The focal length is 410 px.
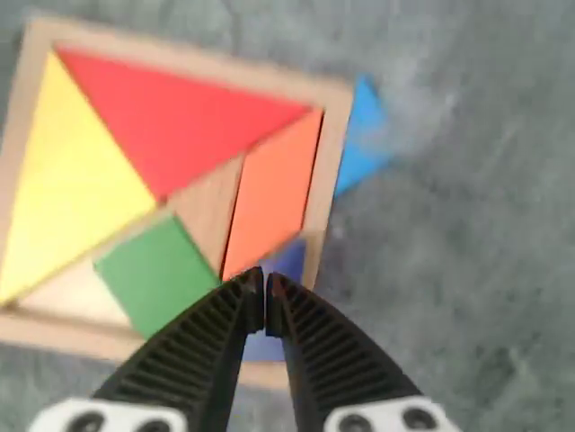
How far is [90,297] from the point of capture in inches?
6.19

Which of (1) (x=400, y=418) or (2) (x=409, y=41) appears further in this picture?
(2) (x=409, y=41)

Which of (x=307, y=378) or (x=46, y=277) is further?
(x=46, y=277)

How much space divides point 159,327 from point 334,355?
8.2 cm

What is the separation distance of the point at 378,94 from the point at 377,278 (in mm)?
73

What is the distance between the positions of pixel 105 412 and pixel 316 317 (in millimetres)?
53

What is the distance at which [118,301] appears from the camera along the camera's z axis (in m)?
0.149

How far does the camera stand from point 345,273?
16.4 cm

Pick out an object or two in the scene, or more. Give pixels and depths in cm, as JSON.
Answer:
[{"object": "square wooden tray", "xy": [335, 135], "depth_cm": 15.5}]

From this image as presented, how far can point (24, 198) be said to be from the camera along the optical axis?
5.87 inches

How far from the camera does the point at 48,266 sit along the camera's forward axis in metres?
0.150

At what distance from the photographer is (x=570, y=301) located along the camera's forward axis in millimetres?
168

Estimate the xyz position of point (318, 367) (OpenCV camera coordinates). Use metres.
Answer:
(0.008, 0.034, 0.089)

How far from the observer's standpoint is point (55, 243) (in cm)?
15.0

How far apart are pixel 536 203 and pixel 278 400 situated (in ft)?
0.432

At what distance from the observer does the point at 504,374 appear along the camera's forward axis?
0.168m

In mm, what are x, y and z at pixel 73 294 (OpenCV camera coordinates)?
(-80, 32, 156)
